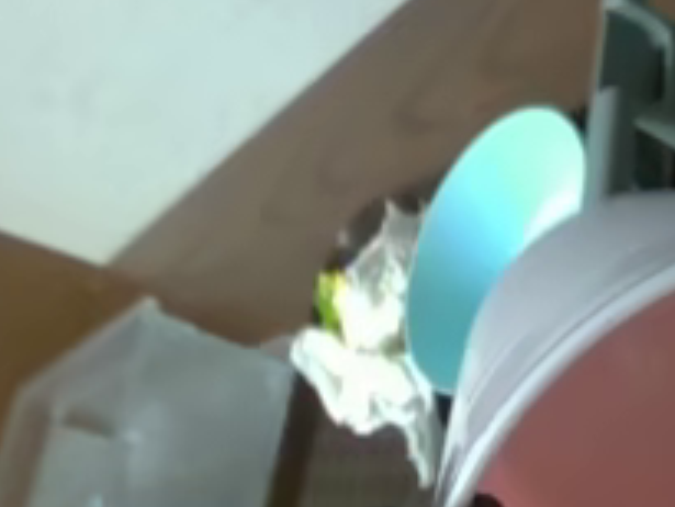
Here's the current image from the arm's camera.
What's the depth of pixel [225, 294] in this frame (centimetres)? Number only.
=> 85.9
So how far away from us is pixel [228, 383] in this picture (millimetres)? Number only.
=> 662
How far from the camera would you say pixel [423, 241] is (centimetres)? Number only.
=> 47.2
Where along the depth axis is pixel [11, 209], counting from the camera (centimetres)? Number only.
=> 121.7
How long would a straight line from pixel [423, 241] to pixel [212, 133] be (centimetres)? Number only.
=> 52.0
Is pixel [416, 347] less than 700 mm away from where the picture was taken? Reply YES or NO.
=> YES
